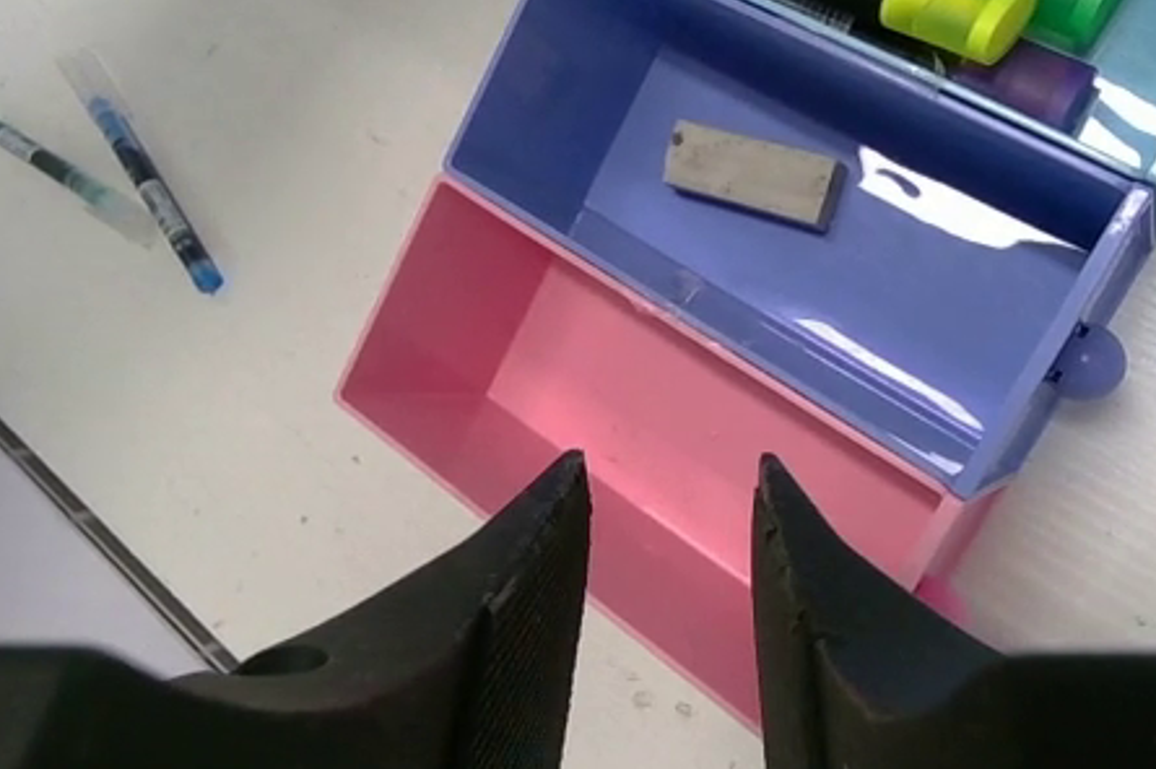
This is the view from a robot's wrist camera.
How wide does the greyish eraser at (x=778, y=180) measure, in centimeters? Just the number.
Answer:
2
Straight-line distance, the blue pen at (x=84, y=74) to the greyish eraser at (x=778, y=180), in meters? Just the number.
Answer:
0.35
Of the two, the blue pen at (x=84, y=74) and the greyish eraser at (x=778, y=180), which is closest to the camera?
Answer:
greyish eraser
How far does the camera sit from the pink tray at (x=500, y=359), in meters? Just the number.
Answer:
0.35
